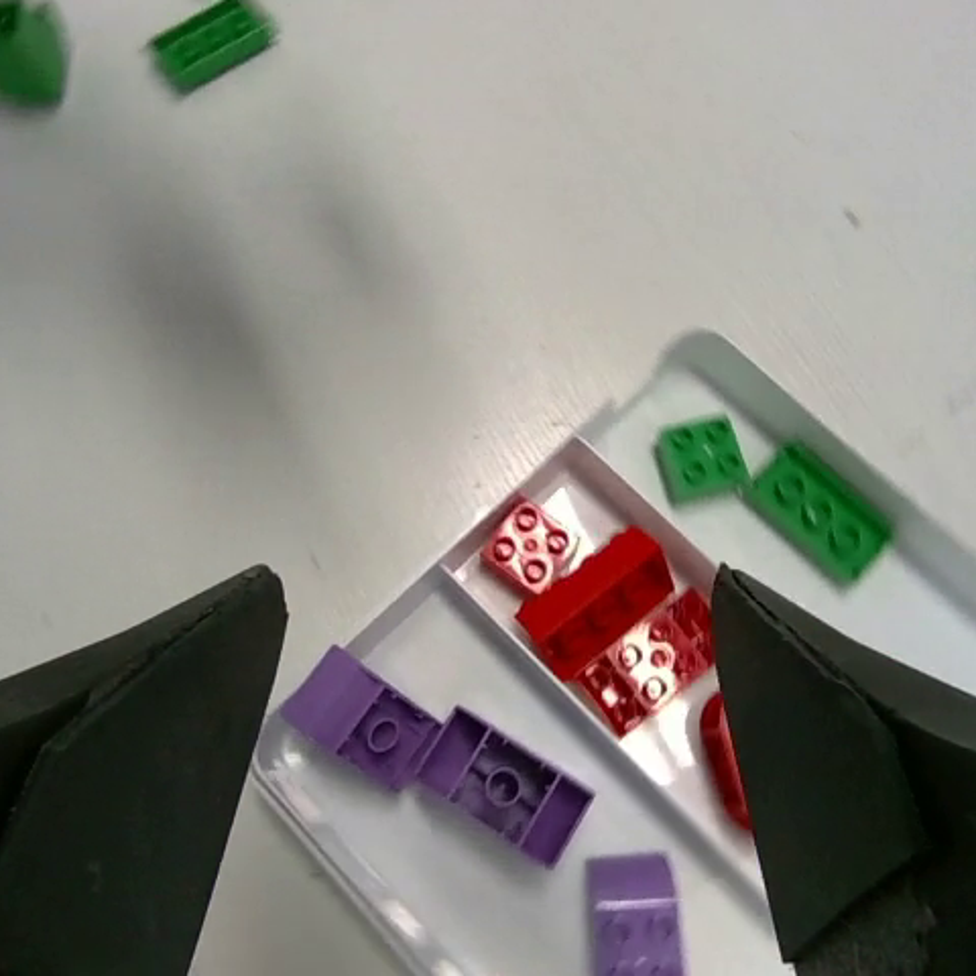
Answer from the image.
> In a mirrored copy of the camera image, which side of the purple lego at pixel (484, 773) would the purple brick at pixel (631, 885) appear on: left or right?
Left.
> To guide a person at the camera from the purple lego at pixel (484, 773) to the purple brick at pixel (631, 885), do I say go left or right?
Right.
